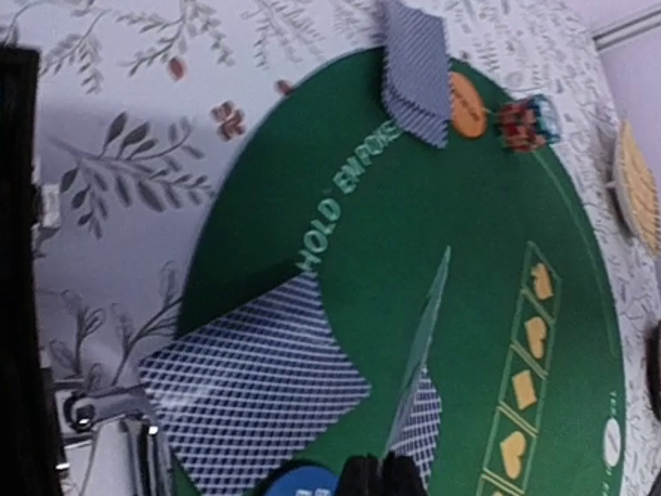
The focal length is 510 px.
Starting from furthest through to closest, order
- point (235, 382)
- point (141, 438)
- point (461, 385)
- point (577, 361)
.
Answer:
point (577, 361) > point (461, 385) > point (235, 382) > point (141, 438)

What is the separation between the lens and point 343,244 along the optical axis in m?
0.232

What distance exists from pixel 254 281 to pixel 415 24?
0.207 metres

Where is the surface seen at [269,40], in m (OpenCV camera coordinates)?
(-0.031, -0.099, 0.228)

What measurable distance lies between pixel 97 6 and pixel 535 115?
0.954 feet

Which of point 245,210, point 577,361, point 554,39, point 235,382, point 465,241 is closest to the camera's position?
point 235,382

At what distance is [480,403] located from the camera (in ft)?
0.912

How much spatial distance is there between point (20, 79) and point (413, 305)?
20.3 centimetres

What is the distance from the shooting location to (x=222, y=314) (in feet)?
0.605

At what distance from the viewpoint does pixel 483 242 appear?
1.033ft

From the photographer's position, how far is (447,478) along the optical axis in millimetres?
245

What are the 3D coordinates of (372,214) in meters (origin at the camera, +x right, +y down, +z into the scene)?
(0.021, -0.017, 0.249)

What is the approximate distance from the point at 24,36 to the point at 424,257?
8.54 inches

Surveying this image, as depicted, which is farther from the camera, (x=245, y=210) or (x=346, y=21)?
(x=346, y=21)

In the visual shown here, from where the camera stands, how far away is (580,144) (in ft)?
1.685

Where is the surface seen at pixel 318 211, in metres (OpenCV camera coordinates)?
(-0.005, -0.016, 0.226)

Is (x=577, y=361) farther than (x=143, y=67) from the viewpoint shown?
Yes

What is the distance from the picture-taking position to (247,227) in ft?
0.654

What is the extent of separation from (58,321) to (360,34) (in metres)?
0.224

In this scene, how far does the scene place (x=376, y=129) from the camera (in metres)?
0.266

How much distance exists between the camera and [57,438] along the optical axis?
0.356 feet

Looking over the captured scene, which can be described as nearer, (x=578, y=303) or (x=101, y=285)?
(x=101, y=285)
